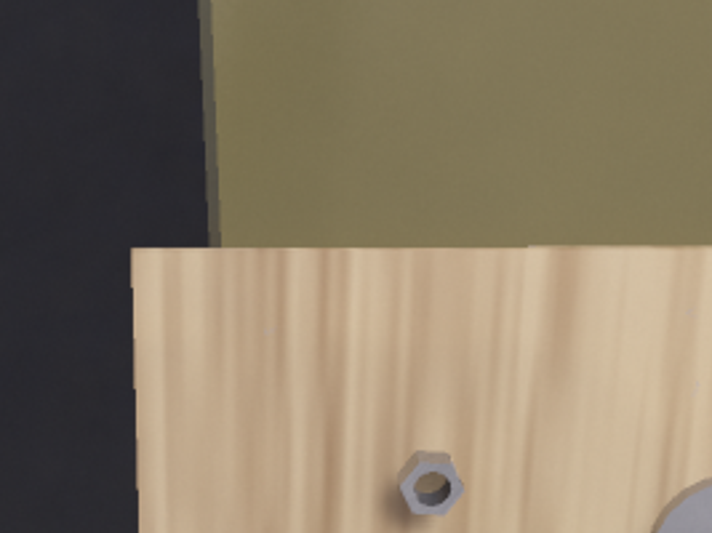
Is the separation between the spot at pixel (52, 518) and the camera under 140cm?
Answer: yep
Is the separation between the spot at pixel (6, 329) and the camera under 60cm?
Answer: nope
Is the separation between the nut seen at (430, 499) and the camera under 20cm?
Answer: nope
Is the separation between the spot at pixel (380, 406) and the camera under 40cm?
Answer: yep
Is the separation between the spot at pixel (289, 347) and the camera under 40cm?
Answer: yep
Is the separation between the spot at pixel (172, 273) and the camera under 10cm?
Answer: nope
